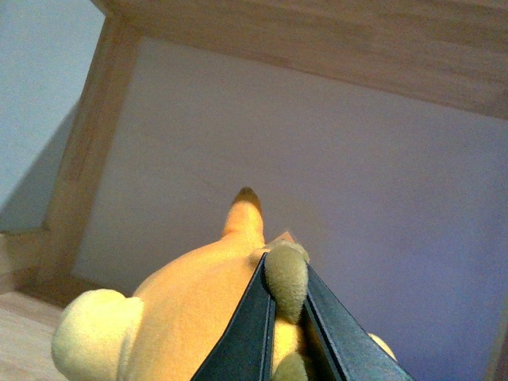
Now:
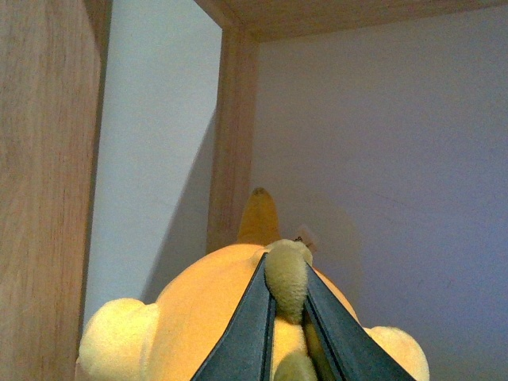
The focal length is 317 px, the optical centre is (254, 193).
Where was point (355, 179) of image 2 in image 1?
[189, 167]
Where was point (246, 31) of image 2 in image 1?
[127, 24]
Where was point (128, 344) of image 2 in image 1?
moved
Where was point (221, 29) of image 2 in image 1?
[103, 16]
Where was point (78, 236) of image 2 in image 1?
out of view
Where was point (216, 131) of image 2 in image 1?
[81, 100]
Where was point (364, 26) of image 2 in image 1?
[219, 54]
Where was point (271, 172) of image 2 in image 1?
[127, 146]
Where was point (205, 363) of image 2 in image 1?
on the gripper
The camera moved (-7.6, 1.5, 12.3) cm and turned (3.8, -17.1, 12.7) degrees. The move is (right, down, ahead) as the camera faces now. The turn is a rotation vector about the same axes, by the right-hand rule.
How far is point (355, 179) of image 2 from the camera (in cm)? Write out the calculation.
In image 1: (189, 167)
Lens distortion: small
With the camera's turn undone = (189, 167) rotated by (-3.8, 17.1, -12.7) degrees = (282, 193)
Parallax in x = 282 - 355 = -73 px
Pixels from centre = 282 - 254 = 28 px
Depth = (focal length * move right - pixels from centre * move ahead) / parallax = (317 * (-7.6) - 28 * 12.3) / (-73) = (-2409.2 - 344.4) / (-73) = -2753.6 / (-73) = 37.7 cm
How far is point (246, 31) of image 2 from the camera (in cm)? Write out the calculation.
In image 1: (127, 24)
Lens distortion: small
With the camera's turn undone = (127, 24) rotated by (-3.8, 17.1, -12.7) degrees = (202, 81)
Parallax in y = 81 - 31 = 50 px
Pixels from centre = 81 - 193 = -112 px
Depth = (focal length * move down - pixels from centre * move ahead) / parallax = (317 * 1.5 - (-112) * 12.3) / 50 = (475.5 - (-1377.6)) / 50 = 1853.1 / 50 = 37.1 cm
